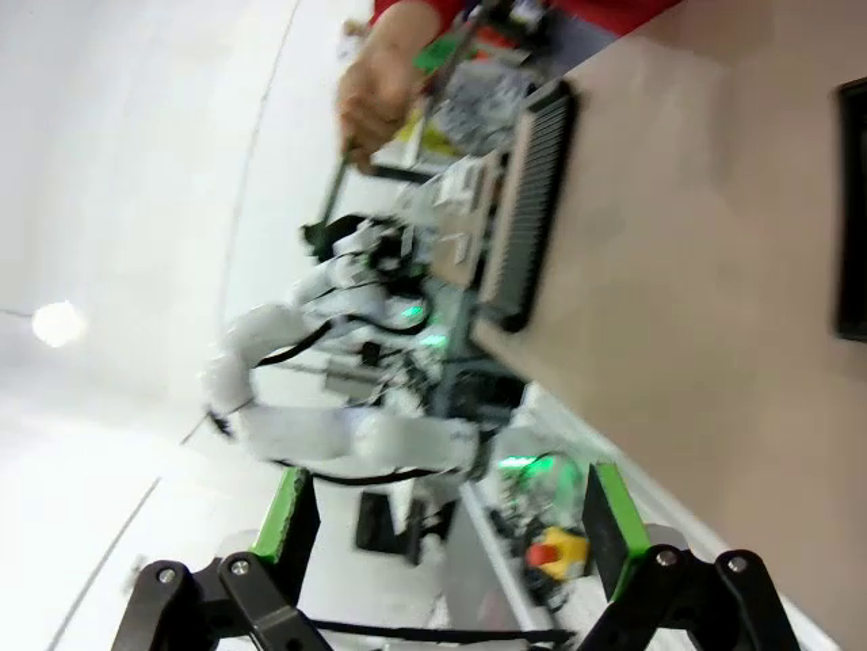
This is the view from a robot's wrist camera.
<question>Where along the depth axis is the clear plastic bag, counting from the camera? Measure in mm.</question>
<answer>2449 millimetres</answer>
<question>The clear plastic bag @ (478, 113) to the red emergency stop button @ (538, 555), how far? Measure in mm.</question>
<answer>2321 millimetres</answer>
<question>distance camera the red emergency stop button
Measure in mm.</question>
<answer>743 millimetres</answer>
